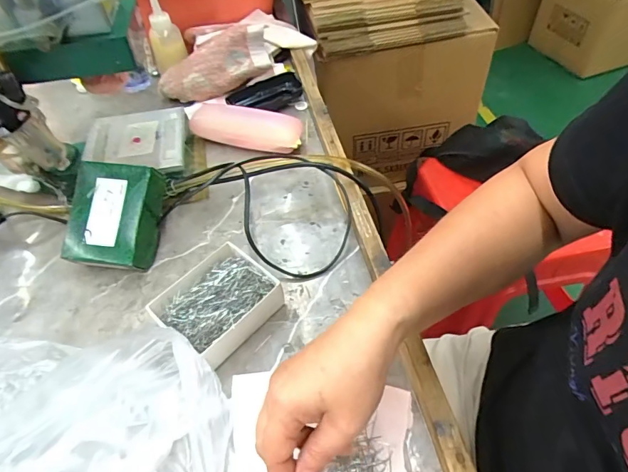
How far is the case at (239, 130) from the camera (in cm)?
57.2
